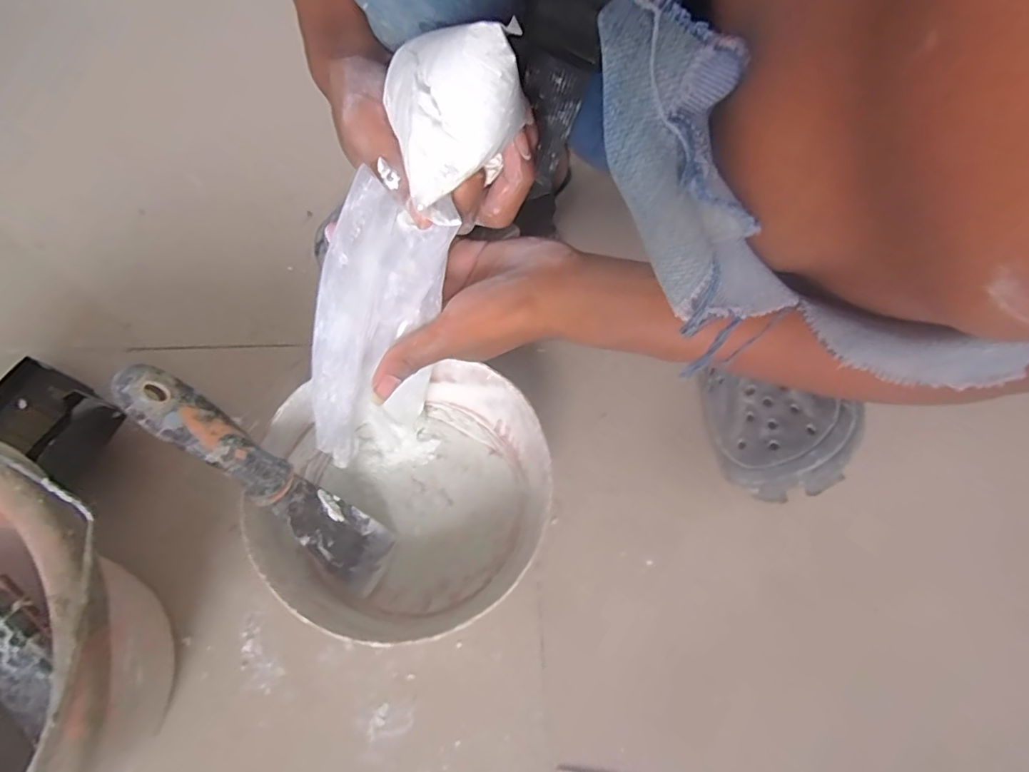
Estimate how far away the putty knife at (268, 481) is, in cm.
33.8
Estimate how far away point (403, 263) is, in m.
0.273
